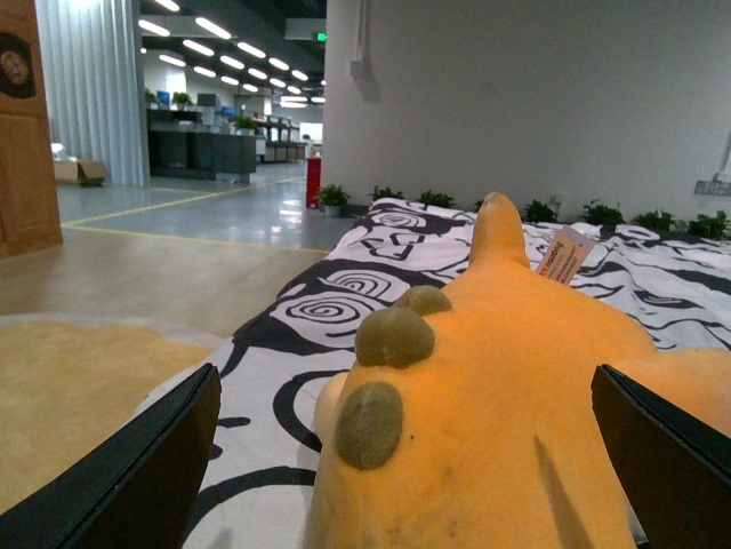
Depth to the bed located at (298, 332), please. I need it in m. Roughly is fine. ~0.42 m
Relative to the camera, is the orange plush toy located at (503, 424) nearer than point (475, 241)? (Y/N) Y
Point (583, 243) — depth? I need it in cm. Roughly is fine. ~26 cm
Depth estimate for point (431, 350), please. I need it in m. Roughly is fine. ~0.14 m
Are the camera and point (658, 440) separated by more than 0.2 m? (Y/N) N
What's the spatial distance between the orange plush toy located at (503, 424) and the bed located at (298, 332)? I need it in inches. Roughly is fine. ~12 in
